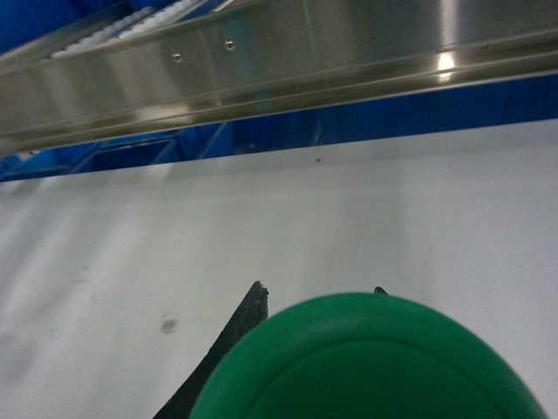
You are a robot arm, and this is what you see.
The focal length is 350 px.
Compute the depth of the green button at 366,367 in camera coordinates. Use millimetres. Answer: Approximately 61 millimetres.
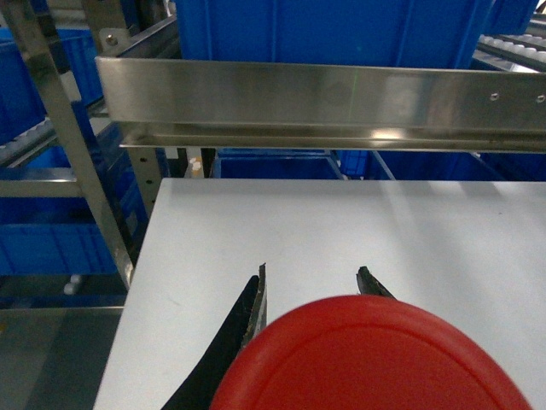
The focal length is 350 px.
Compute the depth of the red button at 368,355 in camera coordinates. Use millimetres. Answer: Approximately 62 millimetres.
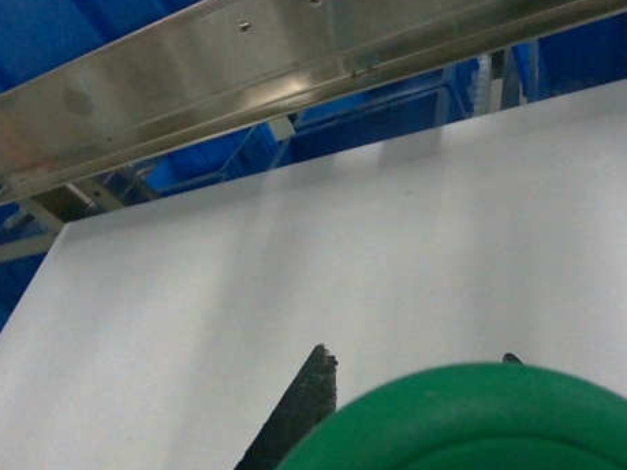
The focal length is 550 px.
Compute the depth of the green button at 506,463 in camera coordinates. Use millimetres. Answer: Approximately 59 millimetres.
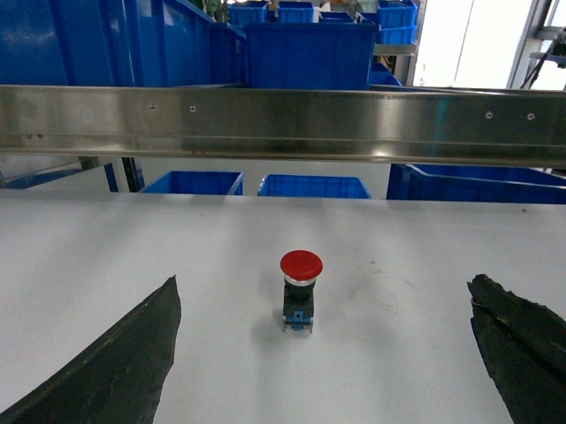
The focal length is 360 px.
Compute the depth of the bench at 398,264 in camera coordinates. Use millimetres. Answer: Approximately 447 millimetres.
